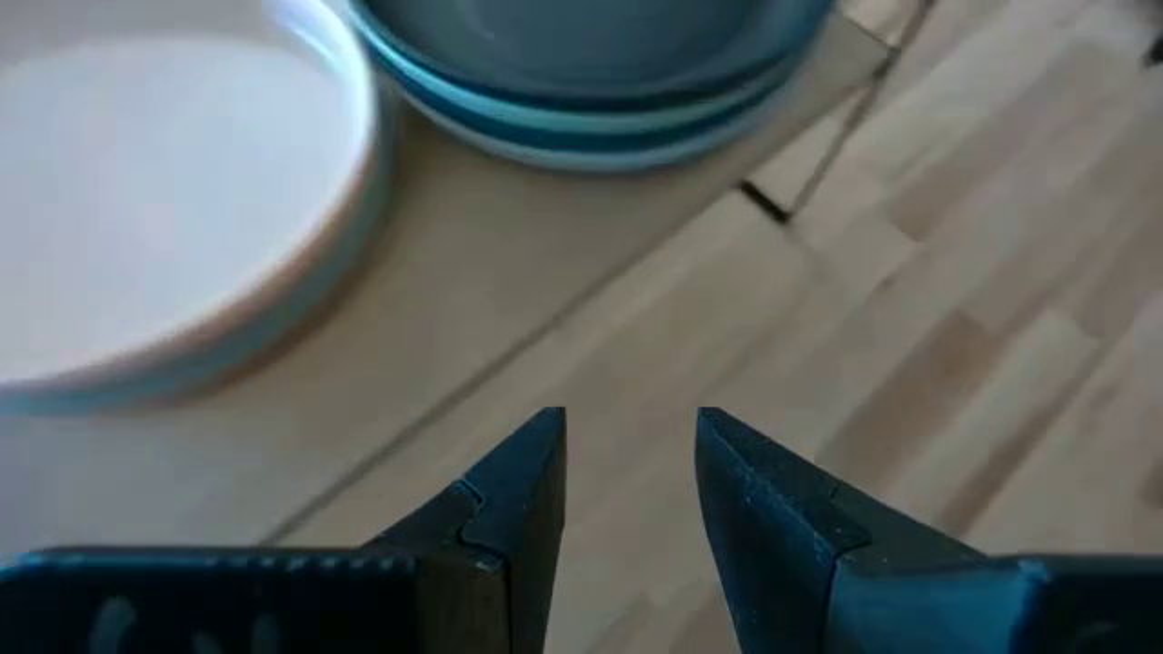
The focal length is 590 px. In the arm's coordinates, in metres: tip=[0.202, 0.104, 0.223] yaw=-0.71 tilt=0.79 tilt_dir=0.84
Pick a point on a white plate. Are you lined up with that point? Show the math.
White plate: at (188, 108)
Going straight down, the gripper lands at: (598, 551)
Offset right in the image: about -0.178 m
Offset up in the image: about 0.162 m
Image right, in the arm's axes = (cos(yaw), sin(yaw)) = (cos(-0.71), sin(-0.71)) = (0.758, -0.652)
Image up, in the arm's axes = (-sin(yaw), cos(yaw)) = (0.652, 0.758)
Move = offset right * image right + offset up * image up = -0.178 * (0.758, -0.652) + 0.162 * (0.652, 0.758) = (-0.029, 0.239) m
Goal = tip + move = (0.202, 0.104) + (-0.029, 0.239) = (0.173, 0.343) m
Length of the move = sqrt((-0.029)^2 + 0.239^2) = 0.241 m
Lined up (within 0.02 m)? 0.241 >= 0.02, so no
